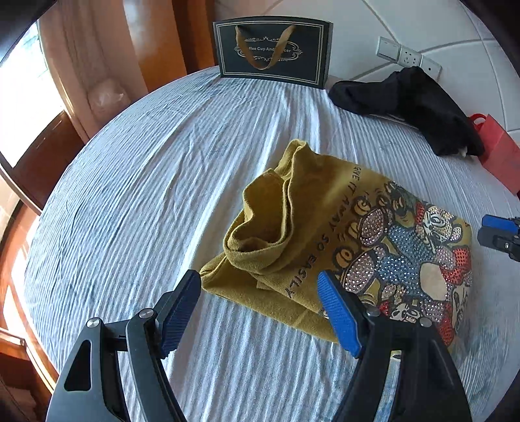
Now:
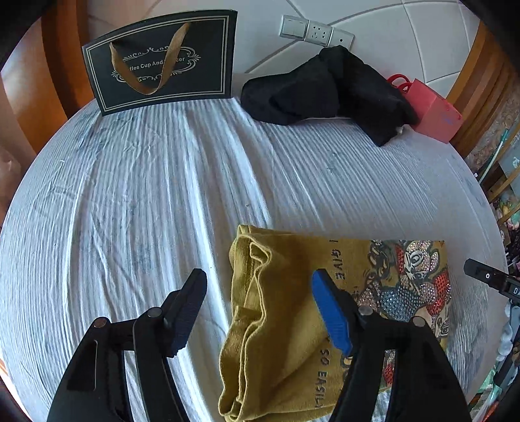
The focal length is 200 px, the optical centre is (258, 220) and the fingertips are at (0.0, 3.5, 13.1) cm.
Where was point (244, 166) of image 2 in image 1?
[314, 126]
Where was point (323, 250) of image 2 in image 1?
[346, 165]
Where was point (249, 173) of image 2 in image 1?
[316, 130]
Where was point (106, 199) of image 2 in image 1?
[209, 118]
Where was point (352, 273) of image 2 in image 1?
[365, 181]
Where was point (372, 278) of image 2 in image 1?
[385, 202]
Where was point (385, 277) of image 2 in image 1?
[400, 215]
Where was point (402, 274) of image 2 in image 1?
[419, 225]
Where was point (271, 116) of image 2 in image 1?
[345, 103]
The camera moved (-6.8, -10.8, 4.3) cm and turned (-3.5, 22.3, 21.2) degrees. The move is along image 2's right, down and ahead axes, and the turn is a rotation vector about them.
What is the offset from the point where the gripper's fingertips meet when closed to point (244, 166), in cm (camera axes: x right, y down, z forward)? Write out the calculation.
Match in image 1: (314, 126)
Lens distortion: too large to triangulate
Depth by eye ≈ 24.1 cm
Right of the camera ≈ -1.8 cm
Down from the camera ≈ -6.7 cm
Offset = (right, down, depth) − fingertips = (-1.8, -6.7, 24.1) − (0.0, 3.5, 13.1) = (-1.8, -10.2, 11.0) cm
Between the fingers? no
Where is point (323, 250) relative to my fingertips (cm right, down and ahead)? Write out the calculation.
Match in image 1: (346, 165)
Lens distortion: too large to triangulate
Depth by eye ≈ 16.4 cm
Right of the camera ≈ 5.6 cm
Down from the camera ≈ 2.6 cm
Offset = (right, down, depth) − fingertips = (5.6, 2.6, 16.4) − (0.0, 3.5, 13.1) = (5.6, -0.9, 3.3) cm
Between the fingers? no
